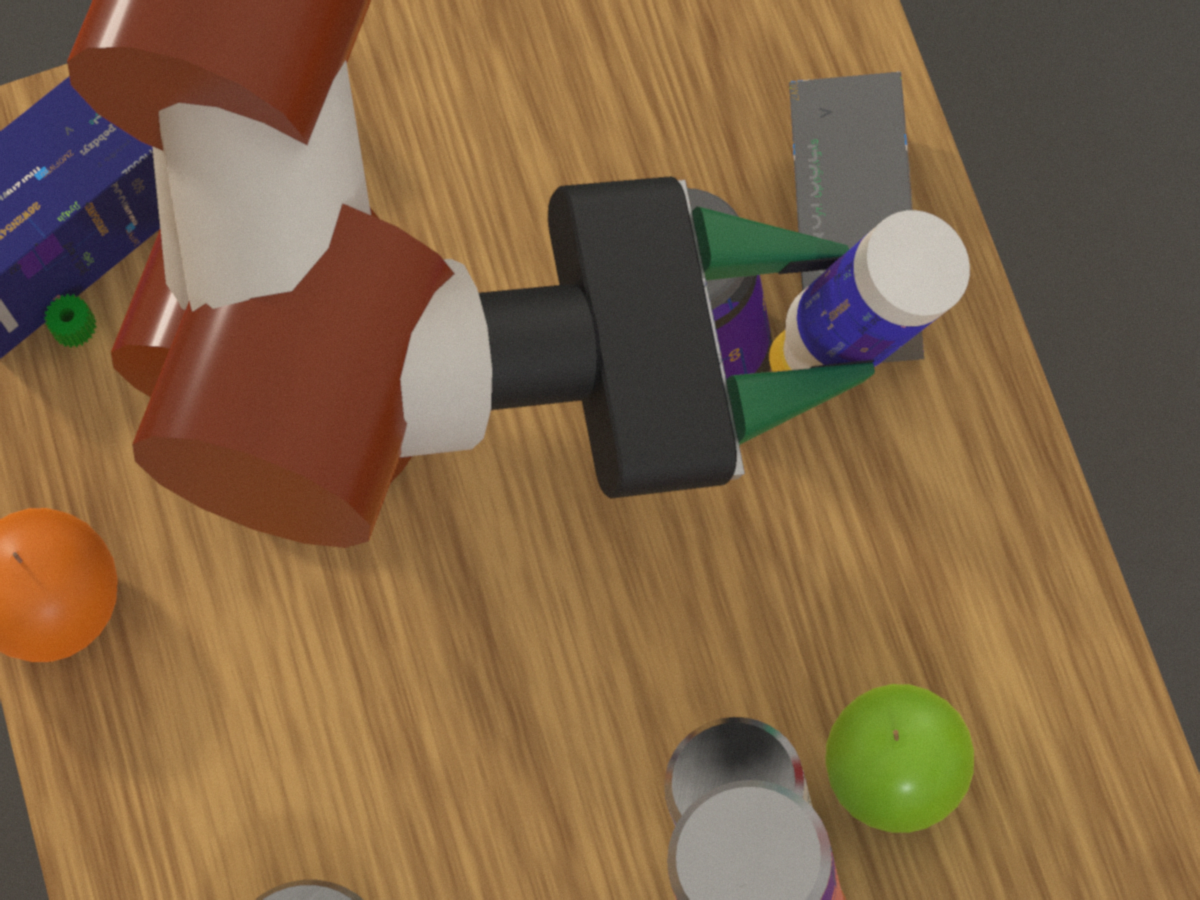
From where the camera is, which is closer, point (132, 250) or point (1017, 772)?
point (1017, 772)

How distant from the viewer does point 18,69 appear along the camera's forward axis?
273.1cm

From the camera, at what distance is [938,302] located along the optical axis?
56.40 inches

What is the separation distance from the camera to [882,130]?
1.792 m

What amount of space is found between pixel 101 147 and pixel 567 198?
47.5 cm

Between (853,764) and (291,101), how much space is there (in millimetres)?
504

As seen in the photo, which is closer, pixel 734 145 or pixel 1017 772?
pixel 1017 772

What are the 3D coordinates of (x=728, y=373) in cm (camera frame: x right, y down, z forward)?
(6.6, -3.9, 178.3)

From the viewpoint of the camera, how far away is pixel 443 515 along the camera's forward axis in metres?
1.830

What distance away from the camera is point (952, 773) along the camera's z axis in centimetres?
168.7

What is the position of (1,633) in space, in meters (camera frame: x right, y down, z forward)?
(-0.306, 0.094, 1.775)

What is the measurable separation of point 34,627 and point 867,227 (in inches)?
18.54

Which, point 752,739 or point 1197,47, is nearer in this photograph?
point 752,739

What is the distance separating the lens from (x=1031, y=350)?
1823 mm

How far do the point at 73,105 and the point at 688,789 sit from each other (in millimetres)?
528

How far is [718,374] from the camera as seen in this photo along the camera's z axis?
4.768 feet

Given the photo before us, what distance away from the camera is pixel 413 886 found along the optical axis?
5.763 ft
